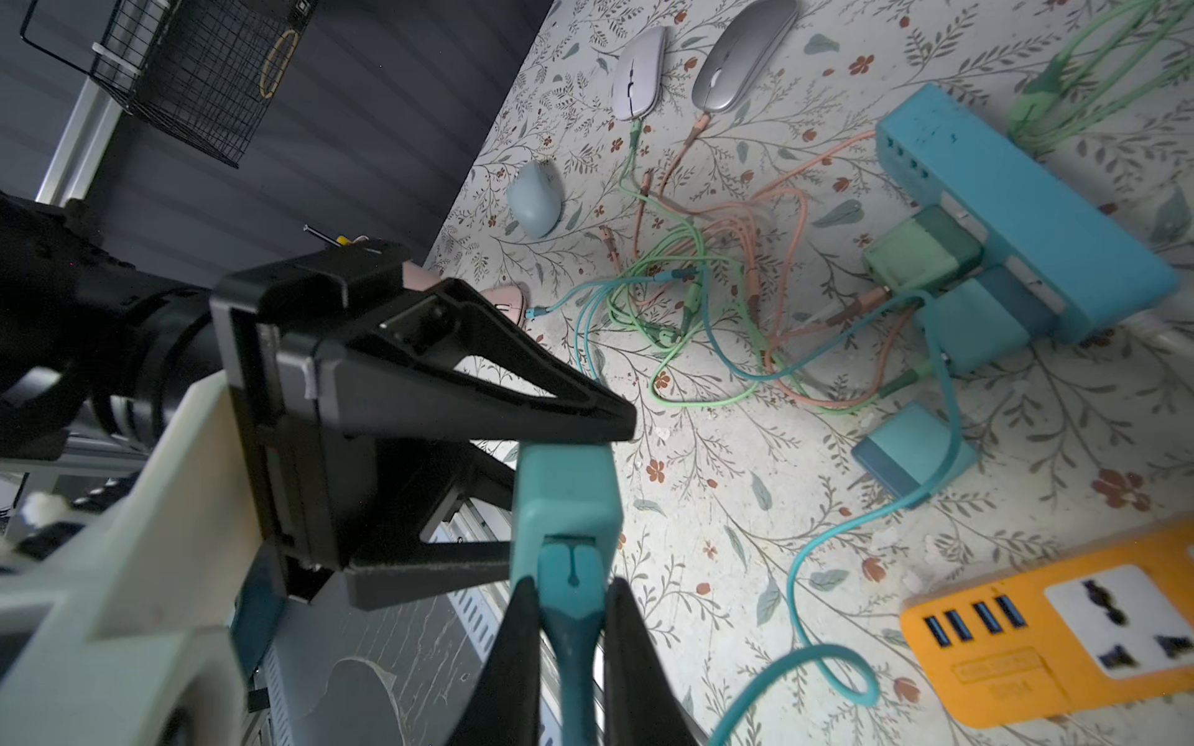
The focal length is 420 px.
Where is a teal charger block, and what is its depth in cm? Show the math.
Position in the image: (549, 493)
Edge pixels: (513, 513), (623, 515)
Span in the image = √((623 - 513)² + (515 - 513)²) = 110 px
Actual span ≈ 2.4 cm
Distance = focal length × actual span / span in the image = 420 × 2.4 / 110 = 9.2 cm
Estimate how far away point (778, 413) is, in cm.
30.8
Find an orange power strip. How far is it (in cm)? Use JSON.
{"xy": [1071, 635], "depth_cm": 18.4}
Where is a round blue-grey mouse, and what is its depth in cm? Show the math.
Position in the image: (532, 195)
Edge pixels: (518, 172), (551, 229)
Span in the image = √((551 - 518)² + (229 - 172)²) = 66 px
Actual span ≈ 8.2 cm
Distance = focal length × actual span / span in the image = 420 × 8.2 / 66 = 52.2 cm
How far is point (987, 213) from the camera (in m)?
0.223
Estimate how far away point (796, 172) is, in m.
0.347
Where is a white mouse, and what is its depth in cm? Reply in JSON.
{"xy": [640, 63], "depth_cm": 46.5}
